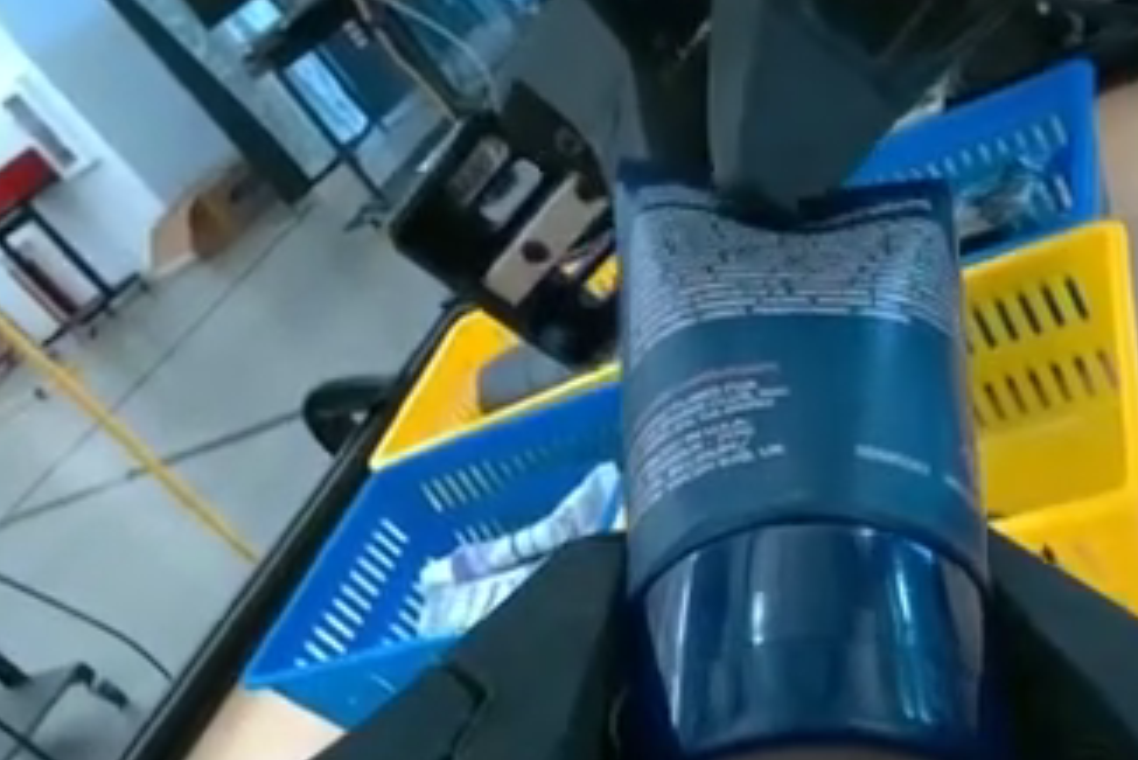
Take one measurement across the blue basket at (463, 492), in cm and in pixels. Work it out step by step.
Physical size ≈ 13.3 cm
Edge pixels: (288, 698), (546, 408)
Size in pixels = √((546 − 288)² + (698 − 408)²) = 388 px
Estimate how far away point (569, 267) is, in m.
0.251
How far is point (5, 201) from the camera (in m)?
4.998
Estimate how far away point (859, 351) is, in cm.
10.3
